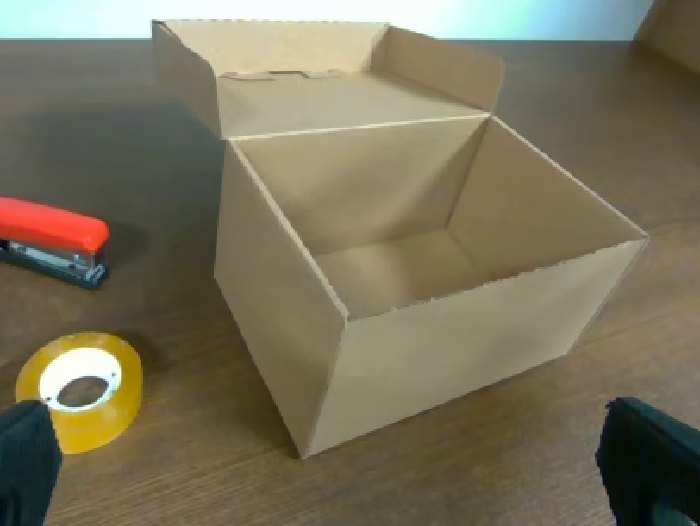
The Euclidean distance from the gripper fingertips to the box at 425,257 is 13 in.
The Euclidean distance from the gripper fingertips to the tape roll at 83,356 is 9 in.
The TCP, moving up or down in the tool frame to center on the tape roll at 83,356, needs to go 4 in down.
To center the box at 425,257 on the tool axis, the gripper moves 3 in right and 5 in down.
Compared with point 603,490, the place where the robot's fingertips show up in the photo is higher.
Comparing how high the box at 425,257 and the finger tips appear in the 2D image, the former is higher.
